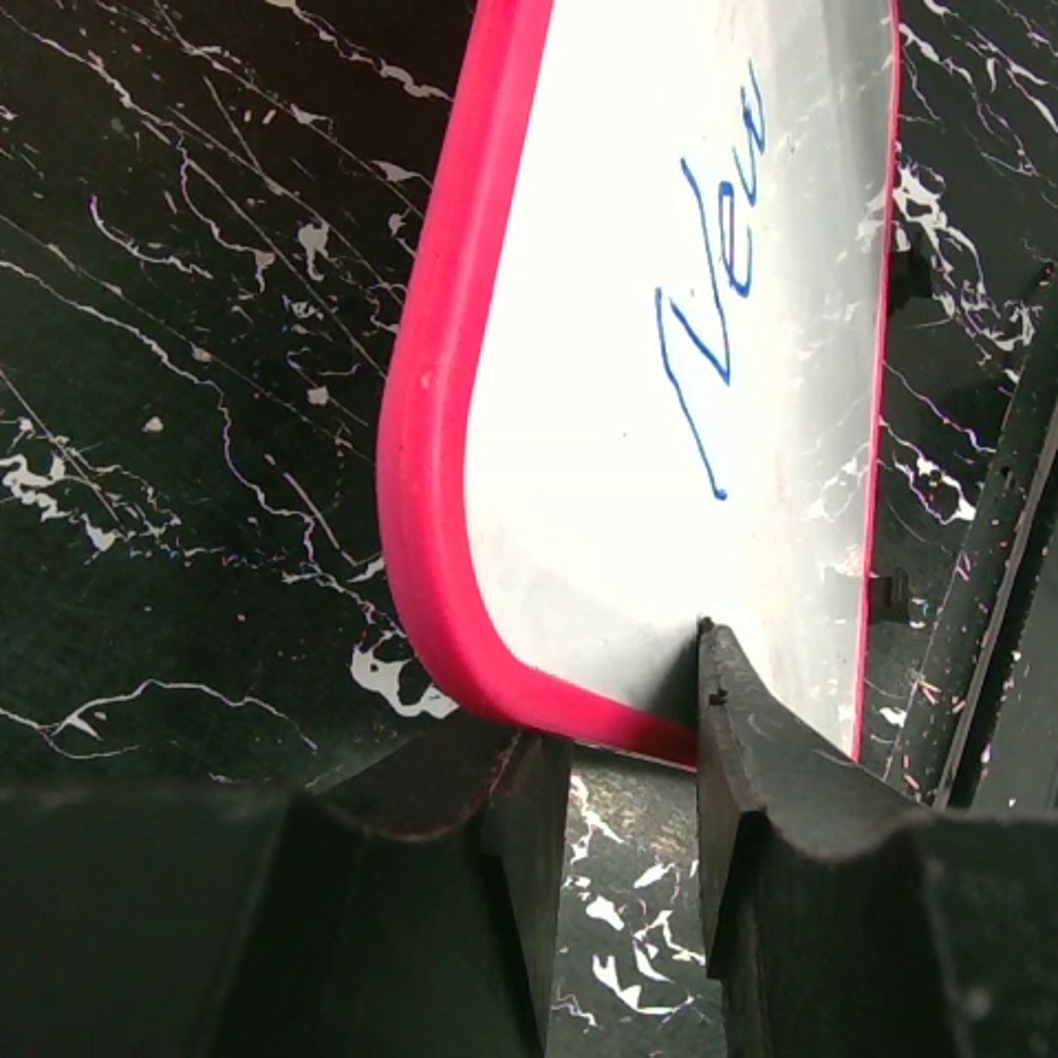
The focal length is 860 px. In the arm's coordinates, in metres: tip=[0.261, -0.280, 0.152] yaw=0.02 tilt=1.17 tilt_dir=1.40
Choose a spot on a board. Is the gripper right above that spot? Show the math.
Board: at (631, 413)
Going straight down, the gripper lands at: (626, 648)
Error right in the picture ≈ -0.017 m
Error up in the picture ≈ 0.026 m
Picture right, in the arm's axes = (cos(yaw), sin(yaw)) = (cos(0.02), sin(0.02)) = (1.000, 0.020)
Picture up, in the arm's axes = (-sin(yaw), cos(yaw)) = (-0.020, 1.000)
Move = error right * picture right + error up * picture up = -0.017 * (1.000, 0.020) + 0.026 * (-0.020, 1.000) = (-0.018, 0.026) m
Target = tip + move = (0.261, -0.280) + (-0.018, 0.026) = (0.243, -0.254) m
Length of the move = sqrt((-0.018)^2 + 0.026^2) = 0.032 m
Lined up (within 0.02 m)? 0.032 >= 0.02, so no
